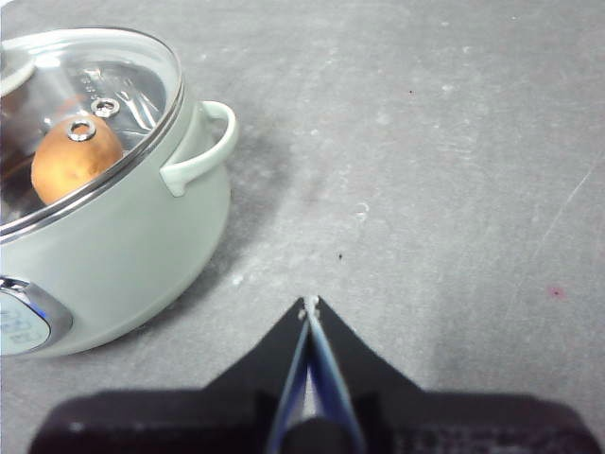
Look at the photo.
[request] Tell me the distance from the camera to point (123,128). Roughly is fine.
[reply] Roughly 375 mm.
[request] Let me know the depth of point (68,395). Roughly is fine.
[reply] Roughly 302 mm.
[request] Where along the depth axis is point (376,27), counting from the camera? Roughly is fine.
[reply] Roughly 580 mm.
